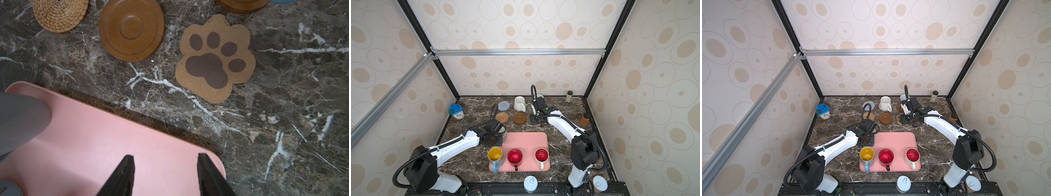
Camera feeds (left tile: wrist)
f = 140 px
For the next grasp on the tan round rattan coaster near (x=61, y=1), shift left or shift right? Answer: left
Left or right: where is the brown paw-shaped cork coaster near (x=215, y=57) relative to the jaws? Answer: right
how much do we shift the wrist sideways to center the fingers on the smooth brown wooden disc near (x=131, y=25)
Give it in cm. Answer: 5.4 cm to the left
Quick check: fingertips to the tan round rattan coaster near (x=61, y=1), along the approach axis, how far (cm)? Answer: roughly 22.4 cm
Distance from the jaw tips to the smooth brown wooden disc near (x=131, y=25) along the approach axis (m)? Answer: roughly 0.187 m
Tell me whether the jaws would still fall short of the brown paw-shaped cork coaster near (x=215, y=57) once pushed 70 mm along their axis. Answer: yes
